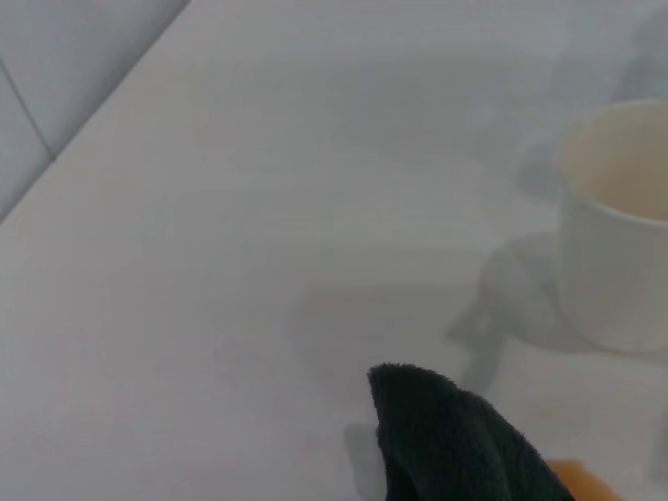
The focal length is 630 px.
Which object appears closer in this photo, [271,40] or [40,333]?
[40,333]

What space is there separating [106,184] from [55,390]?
150 mm

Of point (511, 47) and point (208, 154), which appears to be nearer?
point (208, 154)

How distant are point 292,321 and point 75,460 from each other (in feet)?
0.348

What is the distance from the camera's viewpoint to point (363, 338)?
0.283 meters

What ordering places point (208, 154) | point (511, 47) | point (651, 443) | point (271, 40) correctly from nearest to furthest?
point (651, 443), point (208, 154), point (511, 47), point (271, 40)

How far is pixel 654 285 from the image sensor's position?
0.225 meters

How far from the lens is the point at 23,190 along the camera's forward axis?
1.337 ft

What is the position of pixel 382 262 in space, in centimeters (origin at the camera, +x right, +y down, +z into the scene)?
(2.8, 0.5, 31.5)

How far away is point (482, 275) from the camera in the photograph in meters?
0.300

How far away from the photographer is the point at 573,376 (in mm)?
256

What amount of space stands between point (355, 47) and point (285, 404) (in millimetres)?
305

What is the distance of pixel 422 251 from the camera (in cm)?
31.7

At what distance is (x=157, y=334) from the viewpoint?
0.300 m

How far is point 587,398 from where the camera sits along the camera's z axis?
0.249 metres

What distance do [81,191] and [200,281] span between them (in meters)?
0.121

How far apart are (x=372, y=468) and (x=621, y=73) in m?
0.306

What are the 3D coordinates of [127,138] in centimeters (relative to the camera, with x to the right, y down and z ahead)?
(-13.3, -7.7, 42.7)

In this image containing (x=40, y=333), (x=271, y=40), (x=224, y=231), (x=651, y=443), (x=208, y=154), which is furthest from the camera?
(x=271, y=40)

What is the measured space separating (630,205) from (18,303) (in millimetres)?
294

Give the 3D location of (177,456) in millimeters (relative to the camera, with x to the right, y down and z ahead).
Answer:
(-59, 81, 253)

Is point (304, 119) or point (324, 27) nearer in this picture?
point (304, 119)

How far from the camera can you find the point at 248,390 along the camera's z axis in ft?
0.889
